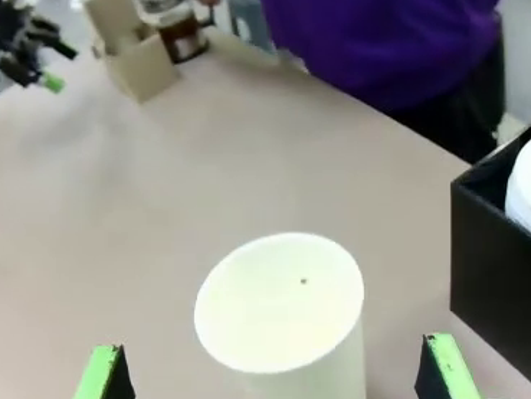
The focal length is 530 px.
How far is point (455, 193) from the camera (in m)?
0.316
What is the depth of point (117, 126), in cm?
79.9
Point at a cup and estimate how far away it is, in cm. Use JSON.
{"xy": [279, 304], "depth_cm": 31.7}
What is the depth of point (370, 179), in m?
0.548
